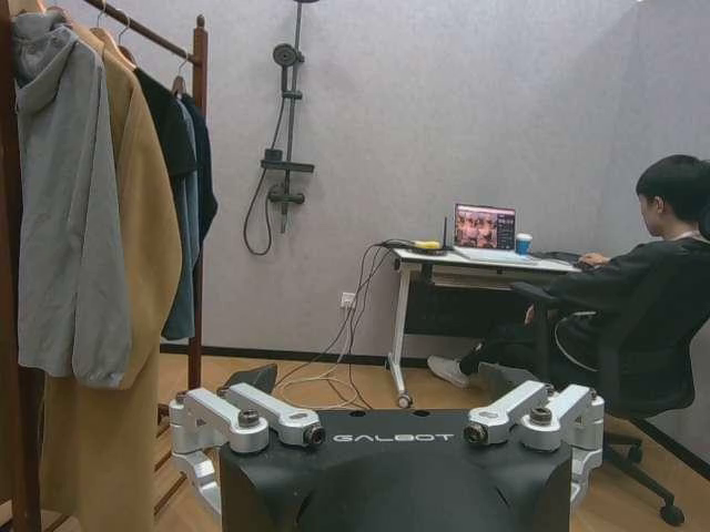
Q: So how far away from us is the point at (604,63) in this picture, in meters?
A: 2.40
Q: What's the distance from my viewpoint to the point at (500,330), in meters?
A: 2.03
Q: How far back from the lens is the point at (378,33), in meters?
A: 2.28
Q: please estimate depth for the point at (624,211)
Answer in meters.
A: 2.36
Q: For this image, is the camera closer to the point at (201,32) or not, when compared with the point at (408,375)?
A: Yes
